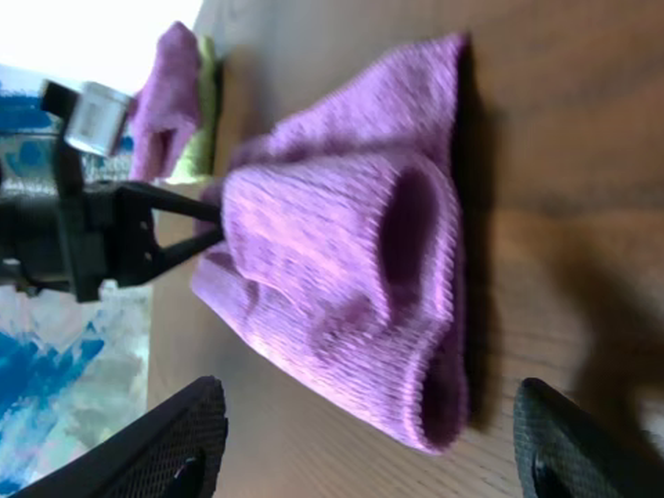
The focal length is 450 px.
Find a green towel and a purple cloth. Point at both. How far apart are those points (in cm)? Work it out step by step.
Green towel: pixel (192, 170), depth ≈ 45.0 cm
Purple cloth: pixel (165, 111), depth ≈ 42.2 cm
Difference in the image plane ≈ 5.4 cm
Depth difference = 45.0 − 42.2 = 2.8 cm
Straight-line distance = √(difference in the image plane² + depth difference²) = √(5.4² + 2.8²) = 6.1 cm
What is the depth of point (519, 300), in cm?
10.9
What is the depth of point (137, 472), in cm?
6.1
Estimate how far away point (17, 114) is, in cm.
107.4
